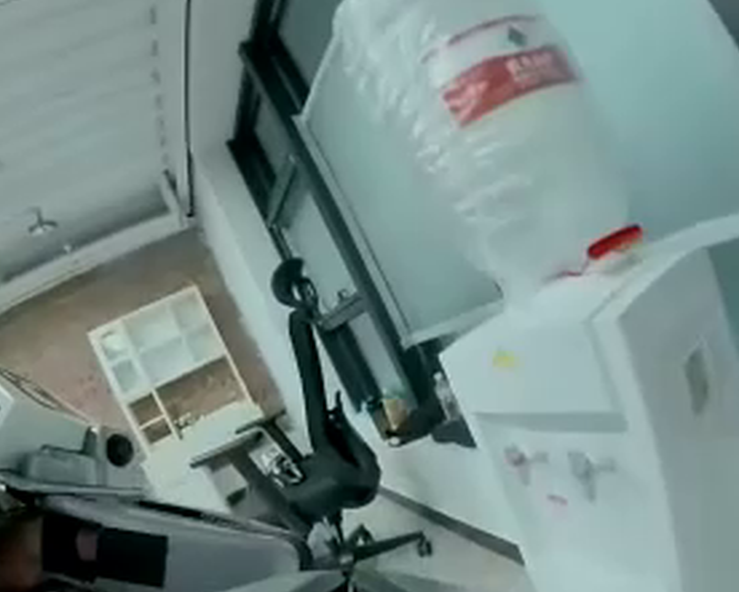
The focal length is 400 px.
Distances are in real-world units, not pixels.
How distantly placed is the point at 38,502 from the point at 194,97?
268.7 cm

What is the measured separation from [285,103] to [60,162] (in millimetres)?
1624

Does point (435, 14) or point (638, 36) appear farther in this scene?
point (638, 36)

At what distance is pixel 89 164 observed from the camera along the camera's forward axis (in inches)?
98.71

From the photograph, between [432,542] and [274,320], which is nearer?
[432,542]

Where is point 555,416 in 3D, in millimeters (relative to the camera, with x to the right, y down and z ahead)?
(210, 129, 415)

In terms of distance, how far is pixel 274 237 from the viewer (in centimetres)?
279.3

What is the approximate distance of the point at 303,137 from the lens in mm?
2005

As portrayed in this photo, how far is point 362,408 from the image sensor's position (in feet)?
8.238

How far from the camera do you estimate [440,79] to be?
17.33 inches

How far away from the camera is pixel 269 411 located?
3.340m

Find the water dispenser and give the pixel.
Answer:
[625,443]

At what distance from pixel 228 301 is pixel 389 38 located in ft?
10.760

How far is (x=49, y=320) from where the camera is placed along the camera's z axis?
291.1 centimetres

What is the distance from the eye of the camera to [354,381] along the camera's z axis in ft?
8.637

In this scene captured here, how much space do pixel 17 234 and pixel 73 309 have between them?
2.577 feet

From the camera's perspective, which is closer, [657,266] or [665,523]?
[665,523]

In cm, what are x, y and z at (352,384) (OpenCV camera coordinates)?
(-11.5, 58.4, 262.8)
